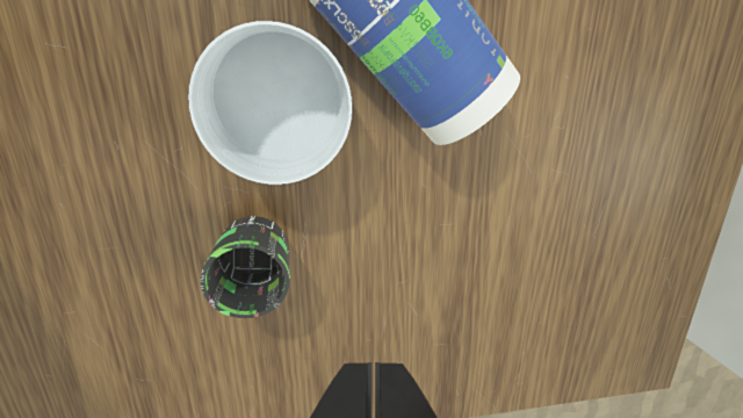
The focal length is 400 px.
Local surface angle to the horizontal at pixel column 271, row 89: 0 degrees
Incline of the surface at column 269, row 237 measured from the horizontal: 87 degrees
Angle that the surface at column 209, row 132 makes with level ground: 90 degrees
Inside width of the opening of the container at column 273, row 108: 8cm
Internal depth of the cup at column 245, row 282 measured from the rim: 5cm
